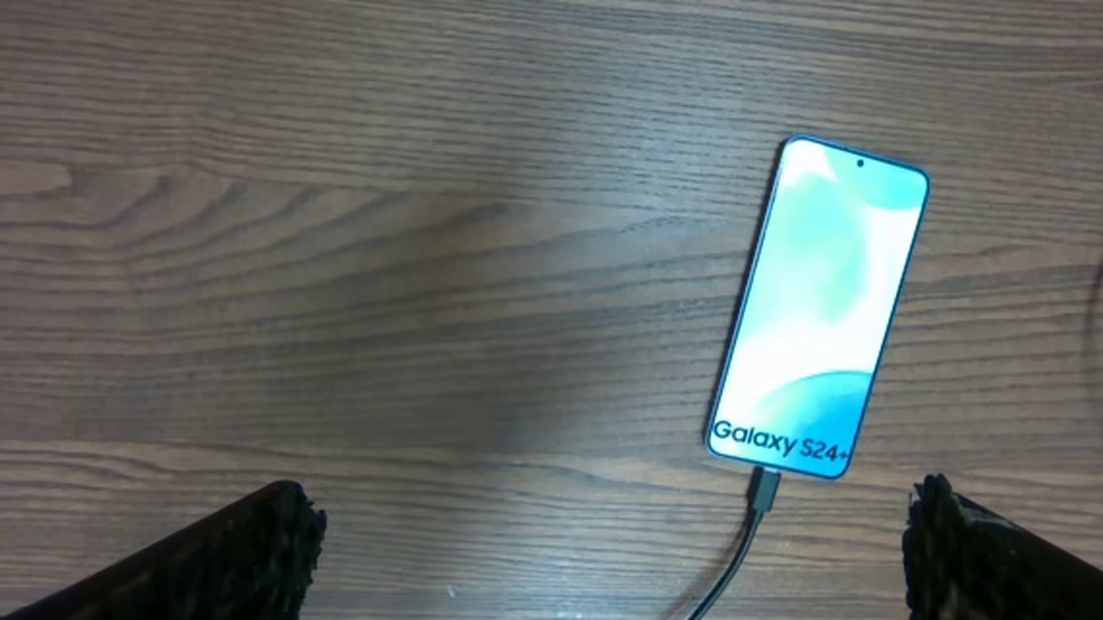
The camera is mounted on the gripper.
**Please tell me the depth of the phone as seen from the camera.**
29.8 centimetres

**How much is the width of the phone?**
7.5 centimetres

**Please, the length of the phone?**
15.8 centimetres

